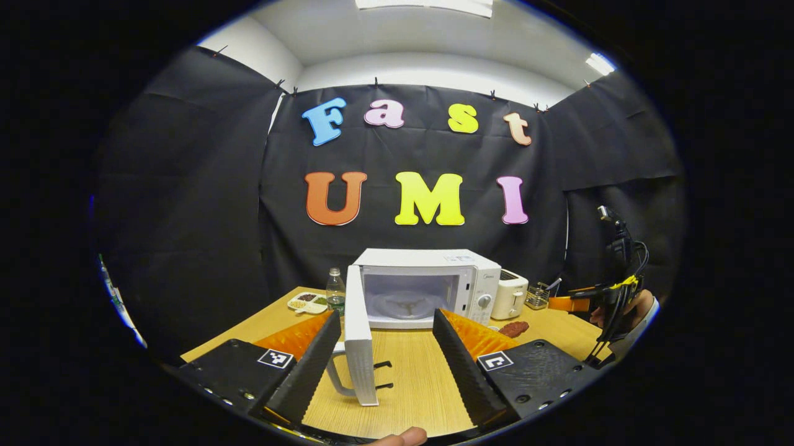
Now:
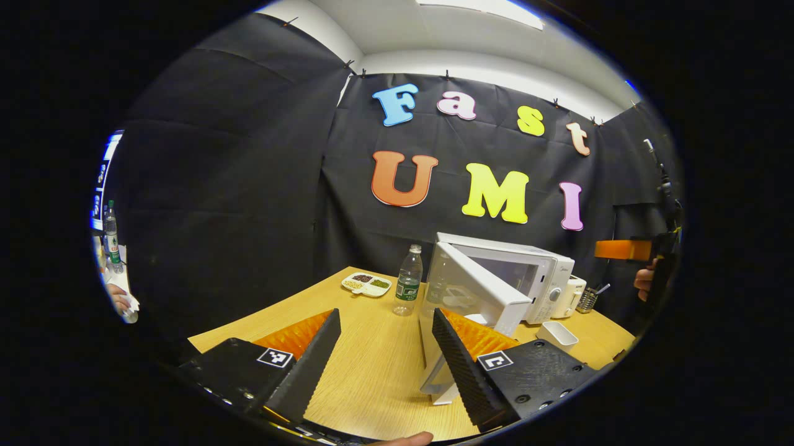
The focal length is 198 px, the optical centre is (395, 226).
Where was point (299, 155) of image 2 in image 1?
[237, 187]
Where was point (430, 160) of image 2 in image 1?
[359, 176]
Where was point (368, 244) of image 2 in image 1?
[310, 264]
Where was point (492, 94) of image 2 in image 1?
[422, 96]
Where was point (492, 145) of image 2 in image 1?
[421, 151]
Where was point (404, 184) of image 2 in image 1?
[337, 203]
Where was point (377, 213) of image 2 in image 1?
[315, 234]
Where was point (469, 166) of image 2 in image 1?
[398, 175]
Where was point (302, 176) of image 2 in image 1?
[242, 208]
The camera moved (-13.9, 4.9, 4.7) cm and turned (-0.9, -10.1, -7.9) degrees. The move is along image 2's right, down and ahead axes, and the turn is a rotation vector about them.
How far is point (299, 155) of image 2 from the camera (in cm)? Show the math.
Match in image 1: (237, 187)
Lens distortion: too large to triangulate
Depth by eye: about 72.3 cm
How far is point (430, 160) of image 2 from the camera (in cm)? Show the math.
Match in image 1: (359, 176)
Lens distortion: too large to triangulate
Depth by eye: about 87.6 cm
